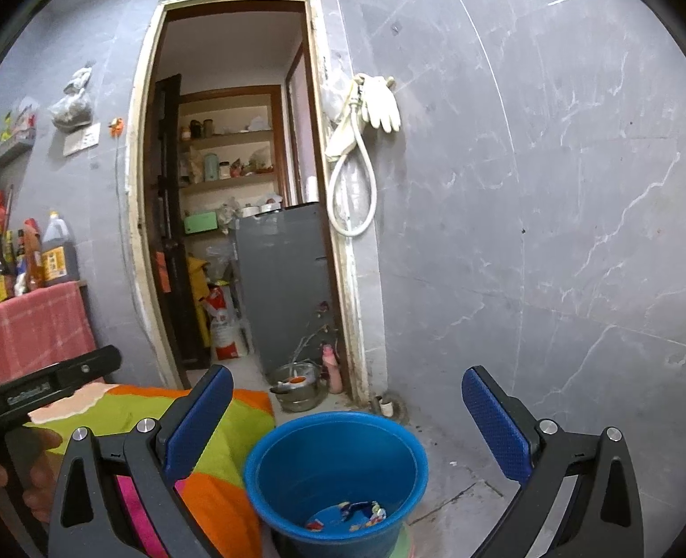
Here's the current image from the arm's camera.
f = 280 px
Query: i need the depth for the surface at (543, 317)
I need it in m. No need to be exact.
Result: Maybe 0.42 metres.
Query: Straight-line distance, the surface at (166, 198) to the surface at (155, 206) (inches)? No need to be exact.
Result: Estimated: 3 inches.
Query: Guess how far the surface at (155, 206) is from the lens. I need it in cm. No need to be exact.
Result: Somewhere near 135 centimetres.
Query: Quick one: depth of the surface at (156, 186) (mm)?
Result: Maybe 1333 millimetres.
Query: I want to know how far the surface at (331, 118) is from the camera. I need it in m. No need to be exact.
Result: The camera is 0.84 metres from the surface at (331, 118).
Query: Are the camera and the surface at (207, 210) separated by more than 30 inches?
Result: yes
